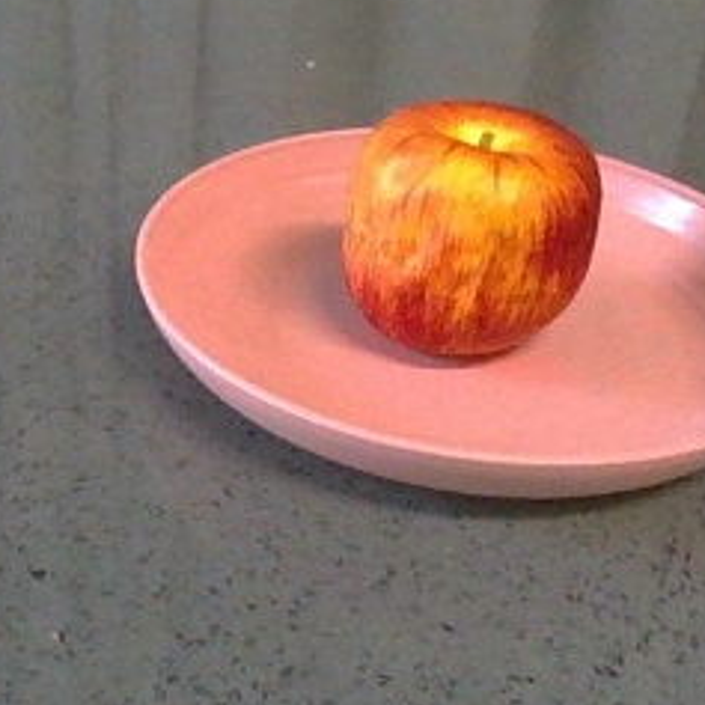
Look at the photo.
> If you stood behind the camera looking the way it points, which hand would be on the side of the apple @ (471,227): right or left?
right
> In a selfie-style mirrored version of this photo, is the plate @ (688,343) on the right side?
no
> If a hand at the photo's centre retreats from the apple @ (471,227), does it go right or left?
left
